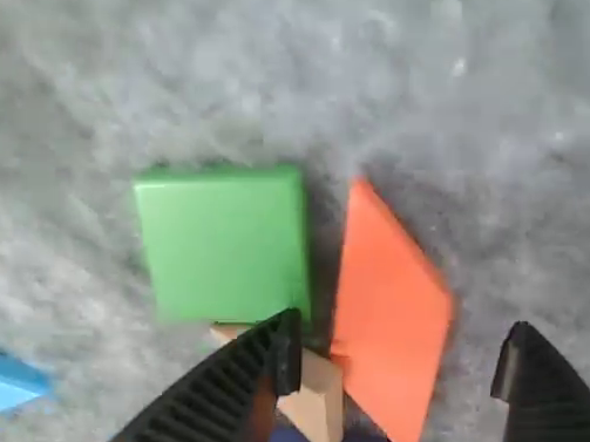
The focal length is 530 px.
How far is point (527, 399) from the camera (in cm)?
9.8
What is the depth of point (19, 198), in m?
0.12
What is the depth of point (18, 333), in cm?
14.3
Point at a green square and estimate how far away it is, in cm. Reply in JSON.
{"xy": [225, 228], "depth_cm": 11.7}
